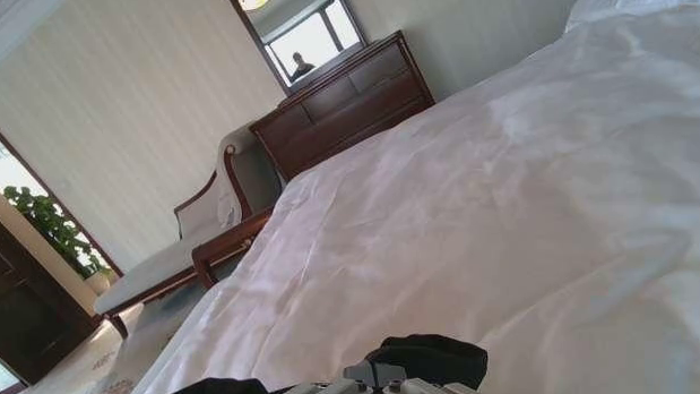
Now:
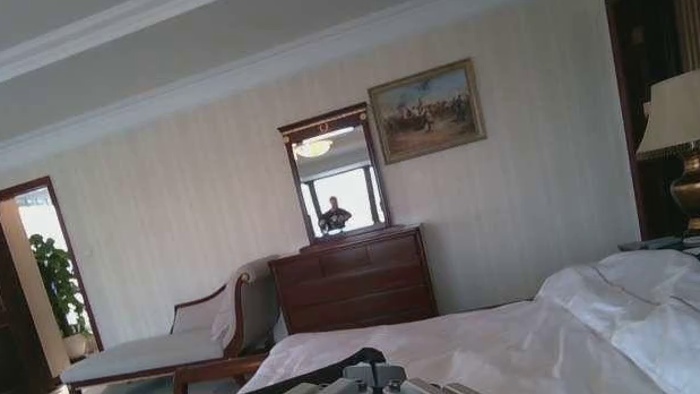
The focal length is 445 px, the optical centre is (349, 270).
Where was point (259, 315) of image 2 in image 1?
[260, 188]
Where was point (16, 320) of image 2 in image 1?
[31, 275]
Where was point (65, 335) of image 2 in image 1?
[85, 277]
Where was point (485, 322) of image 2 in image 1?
[512, 71]
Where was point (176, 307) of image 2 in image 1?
[176, 210]
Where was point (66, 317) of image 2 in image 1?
[78, 260]
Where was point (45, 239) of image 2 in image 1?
[19, 189]
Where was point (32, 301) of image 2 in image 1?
[37, 253]
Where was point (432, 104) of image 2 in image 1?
out of view
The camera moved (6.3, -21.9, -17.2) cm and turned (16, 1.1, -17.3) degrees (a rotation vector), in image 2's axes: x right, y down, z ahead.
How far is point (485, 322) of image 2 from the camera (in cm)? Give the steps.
In image 1: (512, 71)
Lens distortion: small
Corrected for the turn = (512, 71) rotated by (-16, -1.1, 17.3) degrees = (523, 256)
Disparity in y = 256 - 322 = -66 px
Pixels from centre = 256 - 270 = -14 px
Depth = (focal length * move down - pixels from centre * move ahead) / disparity = (445 * (-21.9) - (-14) * (-17.2)) / (-66) = (-9745.5 - 240.8) / (-66) = -9986.3 / (-66) = 151.3 cm
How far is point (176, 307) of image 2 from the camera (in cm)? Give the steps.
In image 1: (176, 210)
Lens distortion: small
Corrected for the turn = (176, 210) rotated by (-16, -1.1, 17.3) degrees = (176, 283)
Disparity in y = 283 - 307 = -24 px
Pixels from centre = 283 - 270 = 13 px
Depth = (focal length * move down - pixels from centre * move ahead) / disparity = (445 * (-21.9) - 13 * (-17.2)) / (-24) = (-9745.5 - (-223.6)) / (-24) = -9521.9 / (-24) = 396.7 cm
